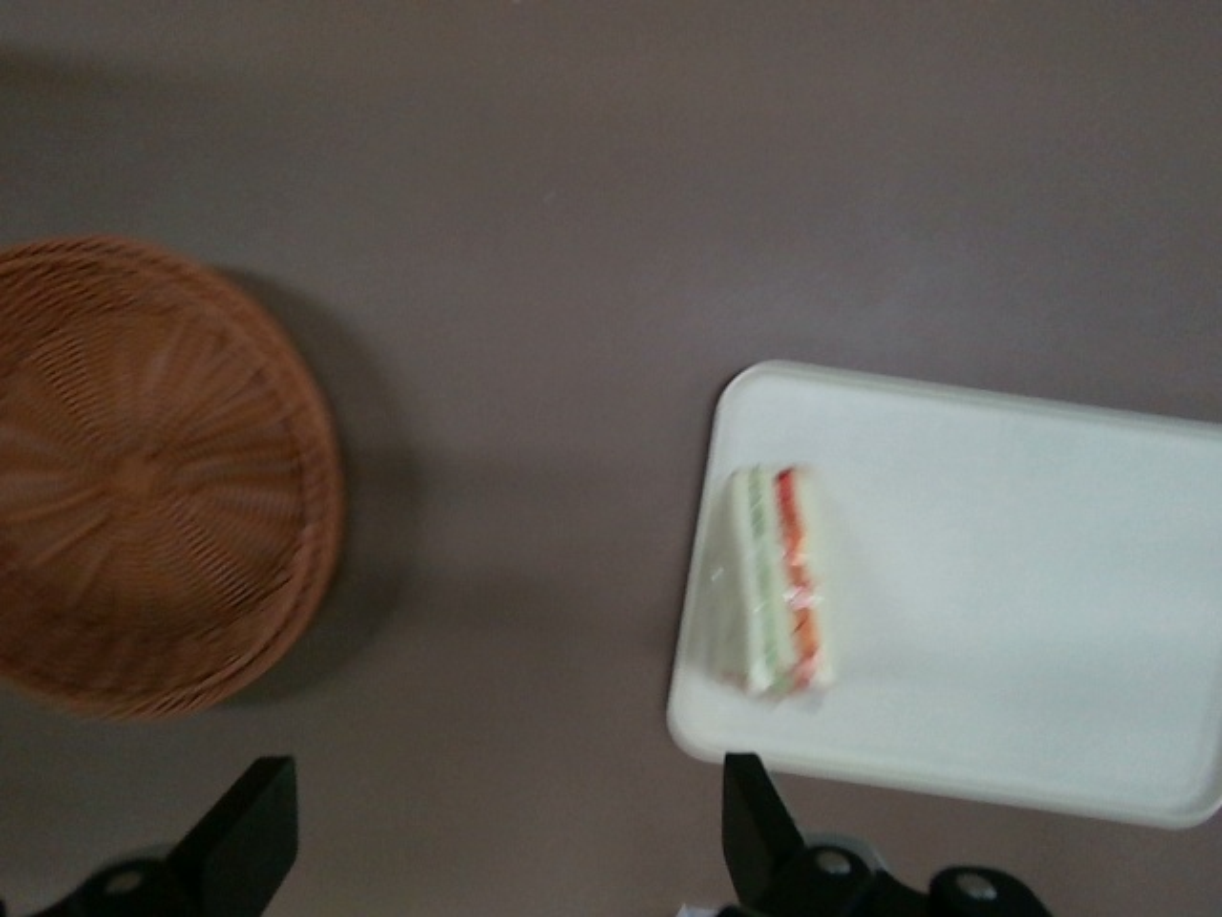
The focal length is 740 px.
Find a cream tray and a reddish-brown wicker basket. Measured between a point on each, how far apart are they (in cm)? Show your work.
Cream tray: at (1032, 575), depth ≈ 48.6 cm
Reddish-brown wicker basket: at (132, 476), depth ≈ 48.2 cm
Gap across the image ≈ 59.5 cm
Depth gap = 48.6 - 48.2 = 0.4 cm
Distance = √(gap across the image² + depth gap²) = √(59.5² + 0.4²) = 59.5 cm
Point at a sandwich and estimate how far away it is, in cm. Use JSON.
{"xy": [774, 579], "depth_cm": 42.9}
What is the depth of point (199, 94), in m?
0.467
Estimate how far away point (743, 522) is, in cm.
45.5
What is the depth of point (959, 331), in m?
0.470
